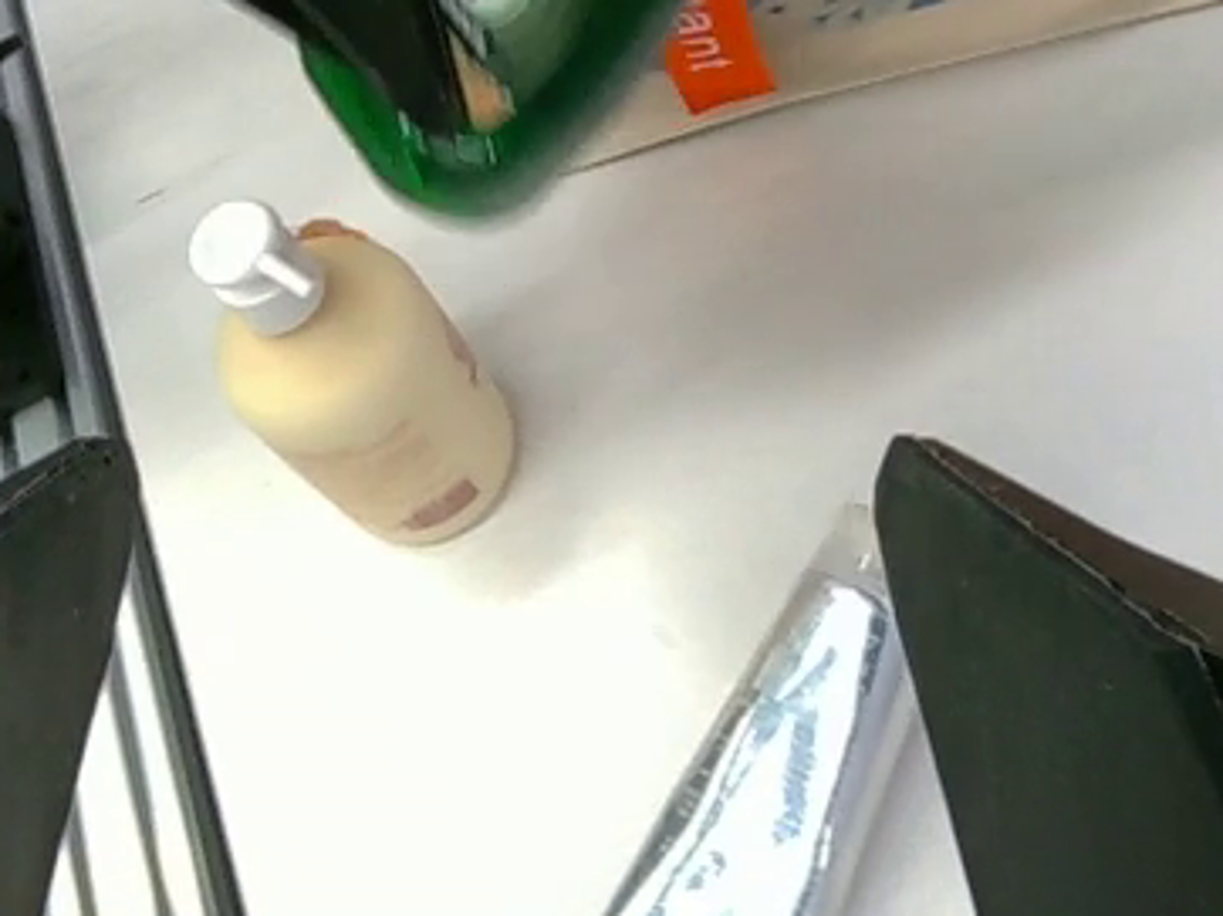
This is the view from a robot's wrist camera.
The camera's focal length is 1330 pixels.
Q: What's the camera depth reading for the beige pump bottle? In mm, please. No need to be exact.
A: Roughly 421 mm
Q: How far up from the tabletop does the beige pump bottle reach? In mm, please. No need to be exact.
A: Roughly 168 mm
